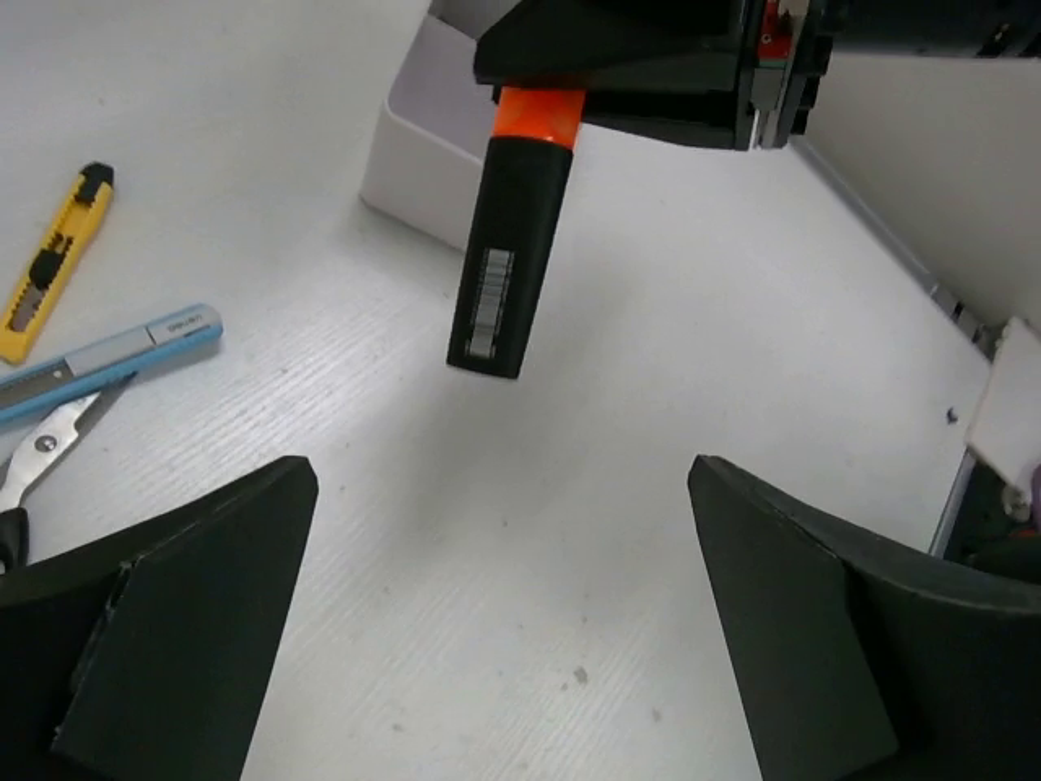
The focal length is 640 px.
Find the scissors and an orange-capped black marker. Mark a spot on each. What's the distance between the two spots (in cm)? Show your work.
Scissors: pixel (49, 443), depth ≈ 25.5 cm
Orange-capped black marker: pixel (529, 155), depth ≈ 18.9 cm
Difference in the image plane ≈ 21.4 cm
Depth difference = 25.5 − 18.9 = 6.6 cm
Distance = √(difference in the image plane² + depth difference²) = √(21.4² + 6.6²) = 22.4 cm
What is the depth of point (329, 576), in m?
0.282
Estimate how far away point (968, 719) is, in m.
0.060
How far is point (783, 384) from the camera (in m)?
0.445
